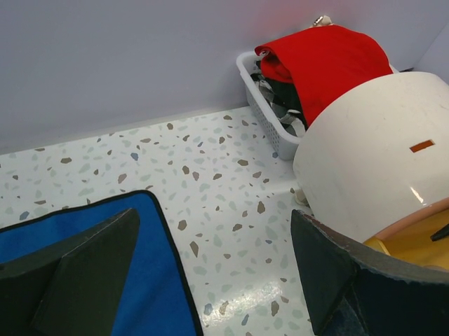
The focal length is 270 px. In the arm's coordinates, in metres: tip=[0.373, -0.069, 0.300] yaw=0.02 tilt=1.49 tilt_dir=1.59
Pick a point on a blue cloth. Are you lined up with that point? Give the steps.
Blue cloth: pixel (153, 308)
Where the gripper would land if lowered straight down: (204, 312)
Offset right in the picture ≈ -0.070 m
Offset up in the picture ≈ 0.002 m
Picture right, in the arm's axes = (cos(yaw), sin(yaw)) = (cos(0.02), sin(0.02)) = (1.000, 0.020)
Picture up, in the arm's axes = (-sin(yaw), cos(yaw)) = (-0.020, 1.000)
Move = offset right · picture right + offset up · picture up = -0.070 · (1.000, 0.020) + 0.002 · (-0.020, 1.000) = (-0.070, 0.001) m
Goal = tip + move = (0.373, -0.069) + (-0.070, 0.001) = (0.303, -0.068) m
Length of the move = √((-0.070)² + 0.001²) = 0.070 m
Lined up (within 0.02 m)? 0.070 ≥ 0.02, so no
